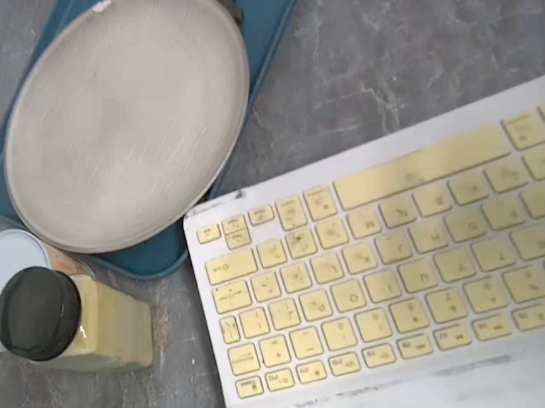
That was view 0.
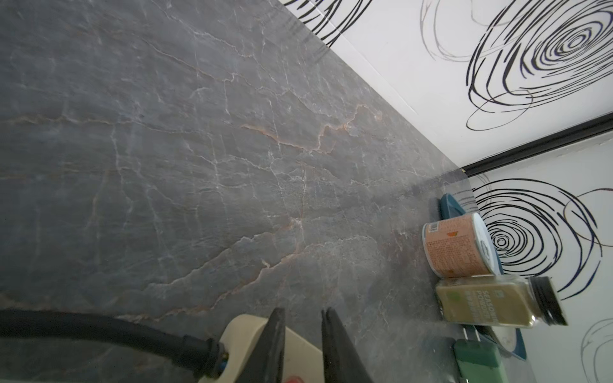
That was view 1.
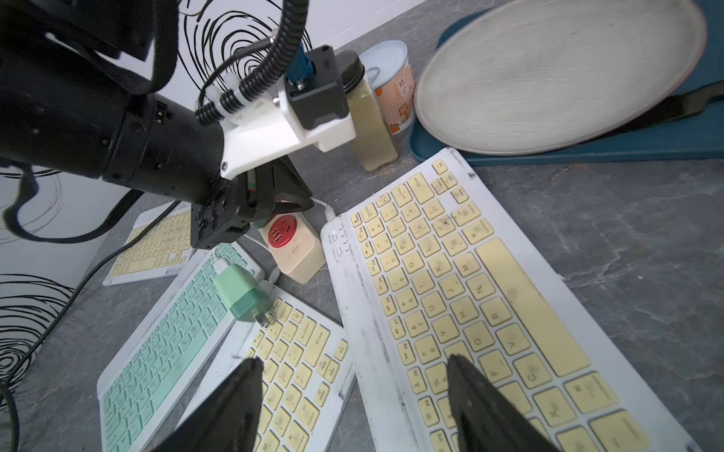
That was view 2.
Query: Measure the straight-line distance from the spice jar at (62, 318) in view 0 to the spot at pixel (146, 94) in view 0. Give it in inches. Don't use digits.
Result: Eight inches
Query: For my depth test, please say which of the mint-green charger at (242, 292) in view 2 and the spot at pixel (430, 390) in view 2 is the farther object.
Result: The mint-green charger at (242, 292) in view 2
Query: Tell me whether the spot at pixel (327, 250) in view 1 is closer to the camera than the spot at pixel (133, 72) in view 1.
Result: No
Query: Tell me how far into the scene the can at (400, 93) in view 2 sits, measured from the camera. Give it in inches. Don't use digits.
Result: Eleven inches
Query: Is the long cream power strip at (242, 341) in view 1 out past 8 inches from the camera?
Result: No
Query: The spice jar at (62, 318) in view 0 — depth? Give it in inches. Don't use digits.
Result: Seven inches
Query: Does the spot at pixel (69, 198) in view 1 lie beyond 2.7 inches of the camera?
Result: Yes
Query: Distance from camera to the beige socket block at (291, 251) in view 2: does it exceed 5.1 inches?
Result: Yes
